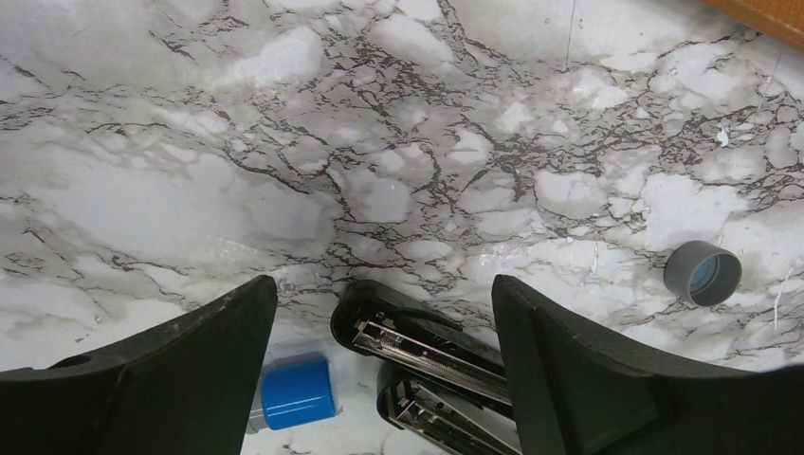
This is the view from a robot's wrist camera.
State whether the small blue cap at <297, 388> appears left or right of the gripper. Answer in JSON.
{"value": "left"}
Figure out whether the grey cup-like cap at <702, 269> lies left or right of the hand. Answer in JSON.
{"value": "right"}
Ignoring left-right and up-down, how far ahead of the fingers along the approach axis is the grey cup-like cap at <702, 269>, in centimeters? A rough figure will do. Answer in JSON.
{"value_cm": 5}
